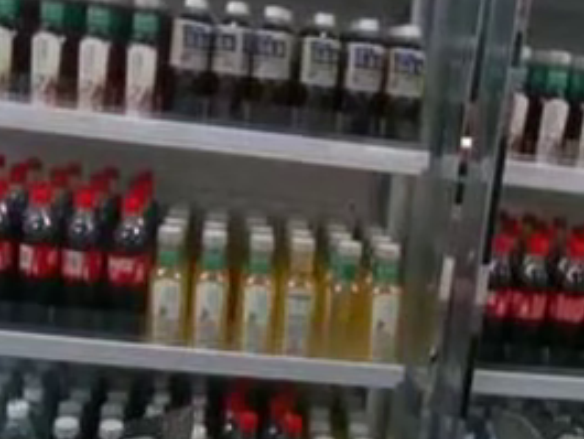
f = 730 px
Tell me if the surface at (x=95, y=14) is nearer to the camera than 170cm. Yes
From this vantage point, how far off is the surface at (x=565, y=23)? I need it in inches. Approximately 58.6in
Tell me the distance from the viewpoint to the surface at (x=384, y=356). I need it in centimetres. Approximately 120.5cm
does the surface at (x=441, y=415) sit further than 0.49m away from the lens Yes
